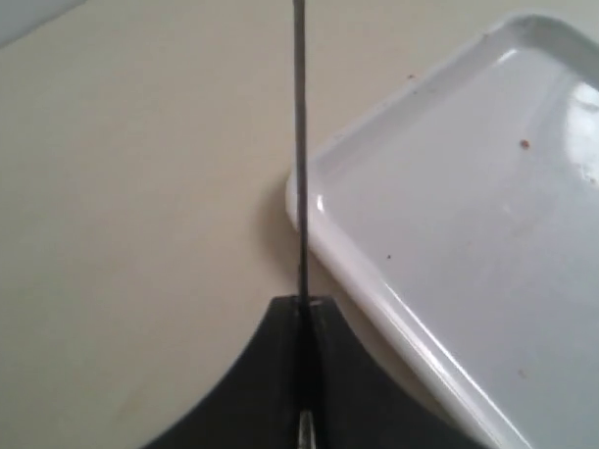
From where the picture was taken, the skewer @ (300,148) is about 234 millimetres away.
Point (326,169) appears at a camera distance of 229 millimetres.
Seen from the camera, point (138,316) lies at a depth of 206 millimetres.
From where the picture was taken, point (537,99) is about 248 millimetres away.
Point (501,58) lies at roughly 259 millimetres from the camera.
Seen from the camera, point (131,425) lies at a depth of 189 millimetres.
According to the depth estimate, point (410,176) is 231 millimetres from the camera.
